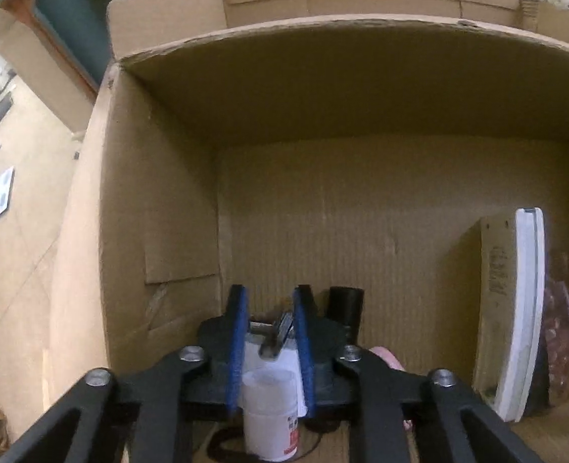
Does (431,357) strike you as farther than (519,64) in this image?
Yes

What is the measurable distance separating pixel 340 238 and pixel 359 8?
0.191 metres

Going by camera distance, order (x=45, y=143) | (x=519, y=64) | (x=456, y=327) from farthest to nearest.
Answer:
(x=45, y=143)
(x=456, y=327)
(x=519, y=64)

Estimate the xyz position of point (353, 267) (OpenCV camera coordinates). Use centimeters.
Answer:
(4.0, 2.1, 17.5)

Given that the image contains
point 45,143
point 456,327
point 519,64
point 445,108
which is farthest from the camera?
point 45,143

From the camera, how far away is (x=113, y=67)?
0.295ft

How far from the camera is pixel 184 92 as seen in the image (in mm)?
115

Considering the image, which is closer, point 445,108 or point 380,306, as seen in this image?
point 445,108

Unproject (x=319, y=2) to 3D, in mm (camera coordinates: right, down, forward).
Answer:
(32, -188, 207)

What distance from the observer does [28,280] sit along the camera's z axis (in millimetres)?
782

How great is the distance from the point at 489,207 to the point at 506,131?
0.166 ft

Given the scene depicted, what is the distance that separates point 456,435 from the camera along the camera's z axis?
0.161ft

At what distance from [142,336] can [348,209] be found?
0.418 feet

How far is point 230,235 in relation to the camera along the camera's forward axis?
0.187 m

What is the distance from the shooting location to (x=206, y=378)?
0.250ft

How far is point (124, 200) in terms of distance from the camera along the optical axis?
3.81 inches

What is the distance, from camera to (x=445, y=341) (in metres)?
0.162

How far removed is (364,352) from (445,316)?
0.110m

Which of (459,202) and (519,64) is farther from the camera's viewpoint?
(459,202)

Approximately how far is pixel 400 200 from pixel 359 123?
0.051m

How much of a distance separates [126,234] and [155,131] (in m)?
0.046

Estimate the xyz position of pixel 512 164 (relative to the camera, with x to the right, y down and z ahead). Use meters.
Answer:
(0.152, -0.041, 0.163)

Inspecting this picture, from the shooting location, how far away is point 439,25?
75 mm
